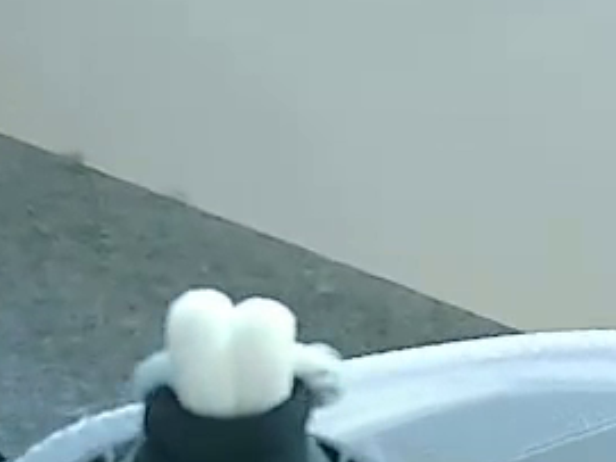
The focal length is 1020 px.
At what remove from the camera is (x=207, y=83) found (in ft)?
1.70

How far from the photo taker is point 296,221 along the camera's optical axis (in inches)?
21.10

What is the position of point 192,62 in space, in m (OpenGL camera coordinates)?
(-0.058, 0.084, -0.514)

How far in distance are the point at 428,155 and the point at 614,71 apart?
9.4cm

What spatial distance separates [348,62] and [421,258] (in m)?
0.11

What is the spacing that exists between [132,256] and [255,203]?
0.235 ft

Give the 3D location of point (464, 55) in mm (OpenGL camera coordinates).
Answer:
(73, 82, -482)

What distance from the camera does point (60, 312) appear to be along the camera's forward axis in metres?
0.45

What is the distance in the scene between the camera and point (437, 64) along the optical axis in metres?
0.49

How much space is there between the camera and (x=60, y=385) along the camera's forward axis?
0.41 metres

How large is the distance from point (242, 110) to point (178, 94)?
34 mm

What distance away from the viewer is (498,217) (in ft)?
1.68

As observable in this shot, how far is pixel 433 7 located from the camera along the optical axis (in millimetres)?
475

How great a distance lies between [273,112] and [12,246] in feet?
0.47

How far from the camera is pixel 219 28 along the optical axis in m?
0.50

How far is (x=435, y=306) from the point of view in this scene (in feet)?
1.76

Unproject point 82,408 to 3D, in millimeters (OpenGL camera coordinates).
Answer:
(-89, -70, -402)

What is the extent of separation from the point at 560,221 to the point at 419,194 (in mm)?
71
